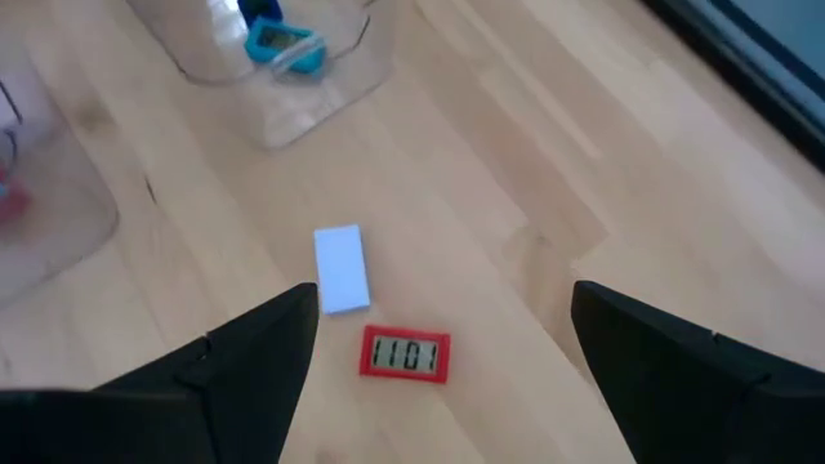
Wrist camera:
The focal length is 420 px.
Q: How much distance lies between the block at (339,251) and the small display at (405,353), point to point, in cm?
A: 8.9
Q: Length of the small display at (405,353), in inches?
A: 2.4
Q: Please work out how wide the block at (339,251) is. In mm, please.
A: 34
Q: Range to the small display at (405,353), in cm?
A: 29.8
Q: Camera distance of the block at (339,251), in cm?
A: 31.4
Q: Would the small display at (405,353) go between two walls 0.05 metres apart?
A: Yes
